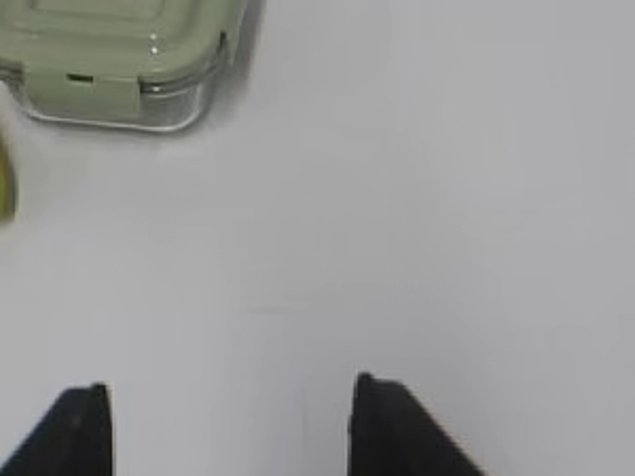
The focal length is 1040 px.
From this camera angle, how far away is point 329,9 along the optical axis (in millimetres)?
490

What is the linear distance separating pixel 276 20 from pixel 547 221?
6.19 inches

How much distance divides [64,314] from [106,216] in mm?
48

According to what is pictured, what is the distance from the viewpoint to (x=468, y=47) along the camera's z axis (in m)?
0.479

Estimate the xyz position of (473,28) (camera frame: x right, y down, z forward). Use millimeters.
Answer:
(71, -96, 486)

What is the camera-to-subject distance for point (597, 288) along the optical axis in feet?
1.333

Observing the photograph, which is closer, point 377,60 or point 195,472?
point 195,472

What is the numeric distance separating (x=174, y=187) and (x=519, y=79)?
0.162 metres

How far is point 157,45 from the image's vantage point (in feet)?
1.282

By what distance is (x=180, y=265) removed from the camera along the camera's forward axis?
0.401 metres

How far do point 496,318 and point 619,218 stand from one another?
72mm

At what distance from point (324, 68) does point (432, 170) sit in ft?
0.237

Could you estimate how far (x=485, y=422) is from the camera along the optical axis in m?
0.370

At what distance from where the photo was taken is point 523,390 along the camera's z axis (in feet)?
1.243

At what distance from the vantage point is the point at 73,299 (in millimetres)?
389

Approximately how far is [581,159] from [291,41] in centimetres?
13.8

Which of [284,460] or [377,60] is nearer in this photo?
[284,460]

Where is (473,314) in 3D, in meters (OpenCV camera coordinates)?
(0.058, 0.029, 0.396)

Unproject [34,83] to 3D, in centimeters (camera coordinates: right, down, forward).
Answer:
(-11.0, -6.0, 39.9)

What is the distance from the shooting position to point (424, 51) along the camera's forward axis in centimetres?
47.6
